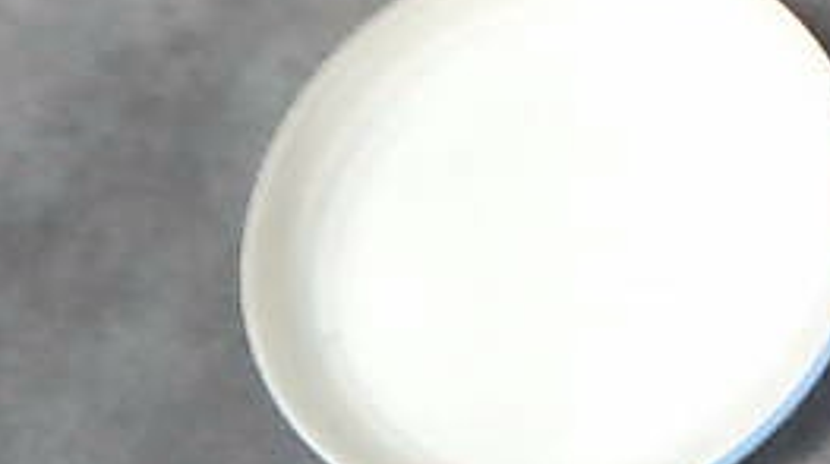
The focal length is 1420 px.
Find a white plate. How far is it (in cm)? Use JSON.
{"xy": [563, 213], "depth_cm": 46.6}
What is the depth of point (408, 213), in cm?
48.8
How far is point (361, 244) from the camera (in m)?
0.489
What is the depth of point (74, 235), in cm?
54.5
